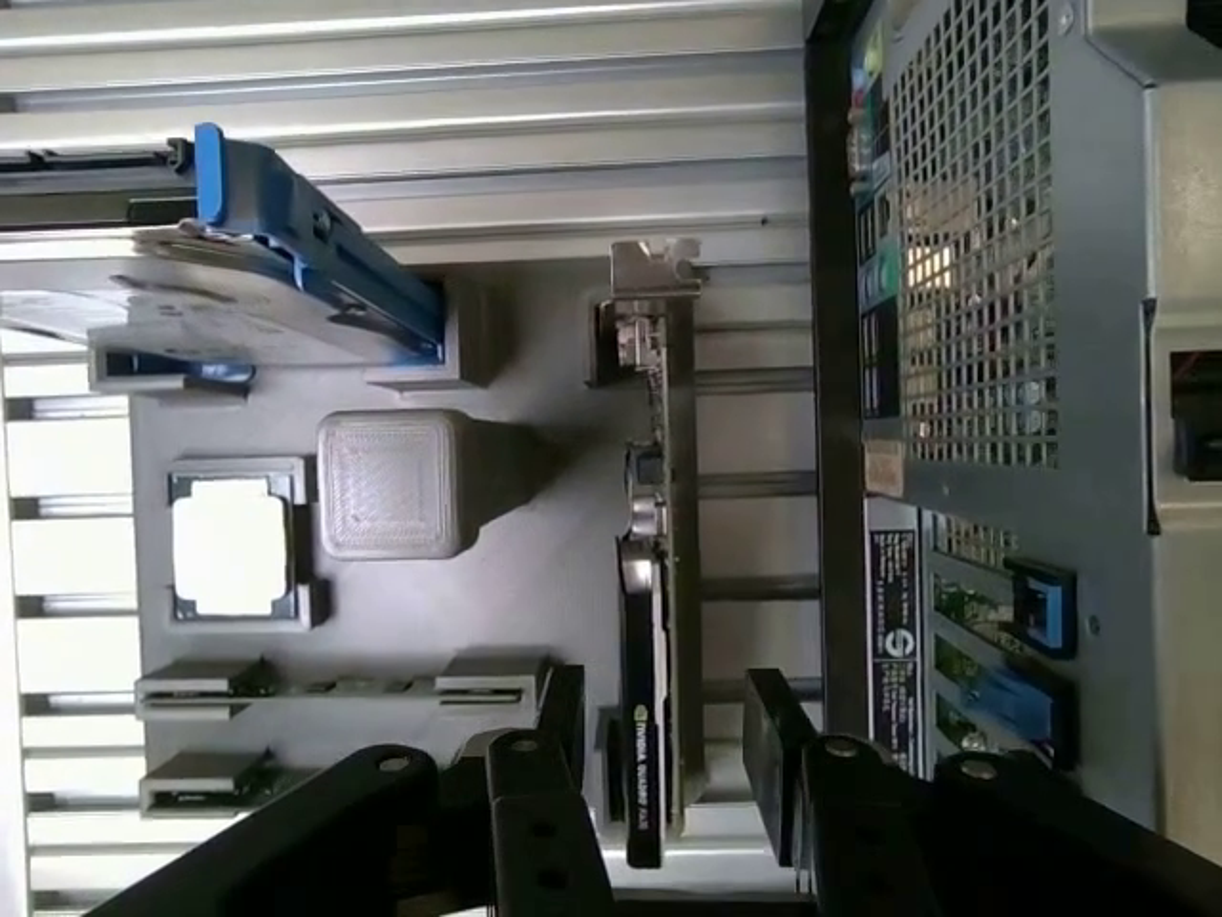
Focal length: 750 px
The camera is 28.0 cm above the work surface.
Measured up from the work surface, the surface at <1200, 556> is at 16.6 cm.
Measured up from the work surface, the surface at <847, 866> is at 20.3 cm.
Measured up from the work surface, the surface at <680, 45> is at 0.0 cm.
